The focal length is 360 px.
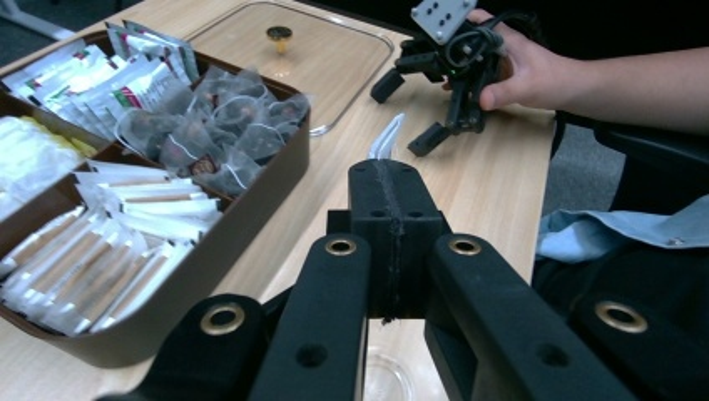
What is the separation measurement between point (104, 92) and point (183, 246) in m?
0.17

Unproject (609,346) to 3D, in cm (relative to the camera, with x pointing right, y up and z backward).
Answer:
(3.8, -2.2, -5.4)

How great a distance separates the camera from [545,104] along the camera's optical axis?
1.202 ft

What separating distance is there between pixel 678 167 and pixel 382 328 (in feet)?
1.19

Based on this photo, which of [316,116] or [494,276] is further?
[316,116]

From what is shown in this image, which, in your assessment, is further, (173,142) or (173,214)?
(173,142)

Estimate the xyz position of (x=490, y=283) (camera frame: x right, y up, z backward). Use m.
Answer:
(0.025, -0.015, -0.067)

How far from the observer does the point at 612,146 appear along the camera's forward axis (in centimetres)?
40.2

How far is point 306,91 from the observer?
43.3cm

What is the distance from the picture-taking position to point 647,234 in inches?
13.06

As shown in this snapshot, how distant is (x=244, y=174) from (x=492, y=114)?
314mm

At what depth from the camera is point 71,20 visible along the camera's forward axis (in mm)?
1568

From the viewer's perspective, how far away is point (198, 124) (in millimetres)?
279

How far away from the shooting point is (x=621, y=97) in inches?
14.19

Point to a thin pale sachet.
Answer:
(385, 139)

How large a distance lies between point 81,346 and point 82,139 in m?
0.19

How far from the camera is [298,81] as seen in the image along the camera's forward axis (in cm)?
44.4

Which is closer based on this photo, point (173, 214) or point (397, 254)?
point (397, 254)
